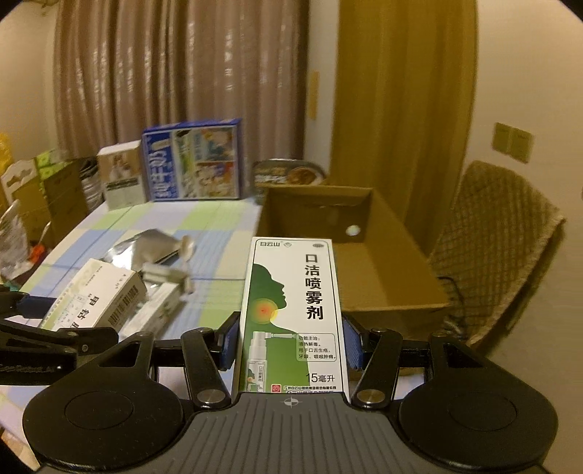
Tell me the distance between the camera and the spot at [348, 156]. Answer in centimeters. Digits only.
80.9
Estimate depth: the spot at [184, 212]. Answer in centimeters. Digits only.
69.9
Estimate depth: the spot at [265, 291]. Answer in centimeters. Digits only.
14.0
Say the depth of the spot at [86, 206]. Answer in centimeters. Digits only.
129.8
Can you tell me whether the spot at [345, 115] or the spot at [87, 198] is closer to the camera?
spot at [345, 115]
